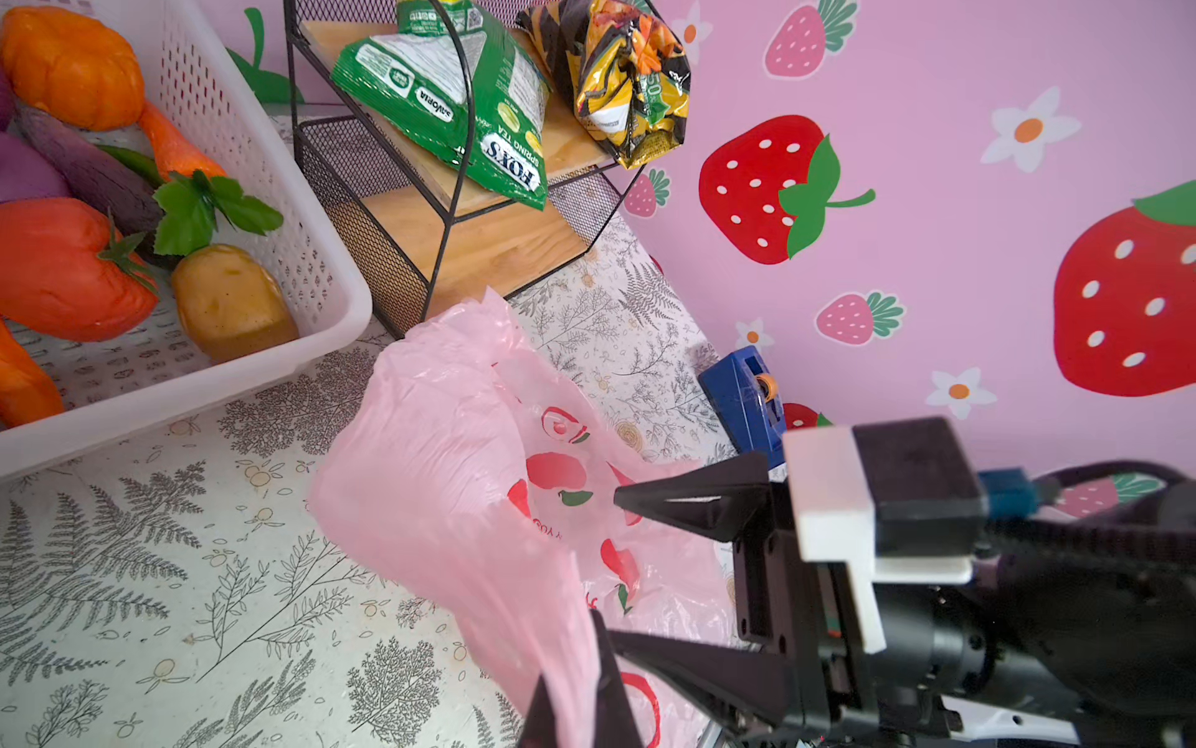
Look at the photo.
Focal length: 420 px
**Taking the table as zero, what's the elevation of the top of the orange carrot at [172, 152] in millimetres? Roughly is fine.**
73 mm.

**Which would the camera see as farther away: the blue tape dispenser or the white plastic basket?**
The blue tape dispenser.

